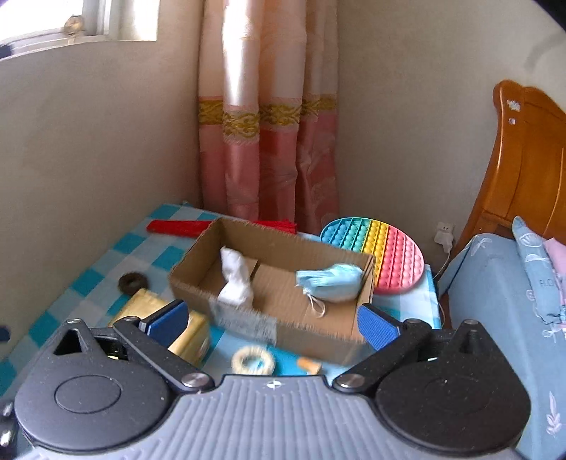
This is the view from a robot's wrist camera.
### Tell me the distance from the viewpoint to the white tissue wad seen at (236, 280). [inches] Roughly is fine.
13 in.

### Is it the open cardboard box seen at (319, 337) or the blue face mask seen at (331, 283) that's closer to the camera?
The open cardboard box.

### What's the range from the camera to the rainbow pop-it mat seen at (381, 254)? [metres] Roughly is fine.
0.43 m.

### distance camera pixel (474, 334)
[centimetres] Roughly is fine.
7 cm.

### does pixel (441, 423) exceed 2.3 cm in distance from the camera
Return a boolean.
True

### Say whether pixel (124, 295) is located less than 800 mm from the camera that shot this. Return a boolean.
True

